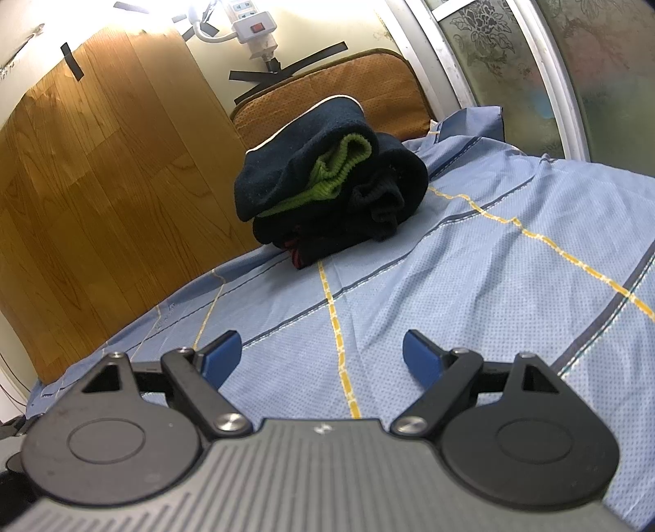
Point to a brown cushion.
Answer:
(327,94)

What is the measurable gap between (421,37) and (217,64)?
14.33 inches

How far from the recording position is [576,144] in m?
0.333

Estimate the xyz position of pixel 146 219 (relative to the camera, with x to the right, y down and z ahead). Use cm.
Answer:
(-28.6, -8.4, 40.9)

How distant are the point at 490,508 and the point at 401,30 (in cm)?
62.5

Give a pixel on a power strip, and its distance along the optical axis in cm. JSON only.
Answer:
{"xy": [254, 24], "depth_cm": 35.2}

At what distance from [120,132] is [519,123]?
26.54 inches

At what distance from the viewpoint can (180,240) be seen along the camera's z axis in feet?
1.386

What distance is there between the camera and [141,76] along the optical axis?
361 millimetres

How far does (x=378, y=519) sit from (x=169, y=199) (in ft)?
1.559

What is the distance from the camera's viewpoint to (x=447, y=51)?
0.410 metres

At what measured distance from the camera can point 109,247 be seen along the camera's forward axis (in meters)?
0.404

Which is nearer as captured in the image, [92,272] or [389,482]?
[389,482]

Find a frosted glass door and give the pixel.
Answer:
[573,73]

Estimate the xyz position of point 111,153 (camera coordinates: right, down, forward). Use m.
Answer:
(-0.358, -0.198, 0.377)

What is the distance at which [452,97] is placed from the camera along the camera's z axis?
1.495 ft

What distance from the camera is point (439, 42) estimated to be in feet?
1.330

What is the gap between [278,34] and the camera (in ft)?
1.288

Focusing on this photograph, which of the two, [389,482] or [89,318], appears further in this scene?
[89,318]
